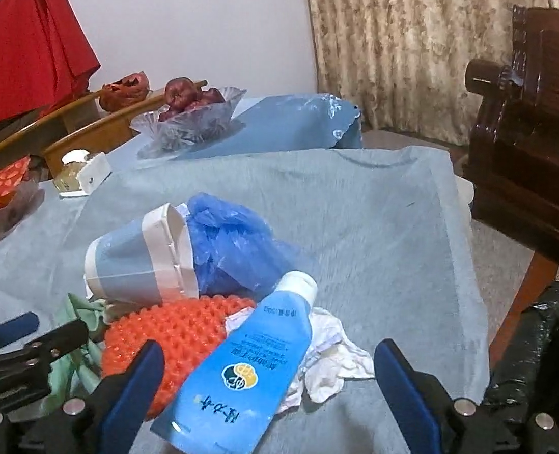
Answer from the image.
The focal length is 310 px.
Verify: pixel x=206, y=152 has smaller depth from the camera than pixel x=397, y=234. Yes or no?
no
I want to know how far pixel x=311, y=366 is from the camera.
6.1 inches
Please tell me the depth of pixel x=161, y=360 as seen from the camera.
4.1 inches
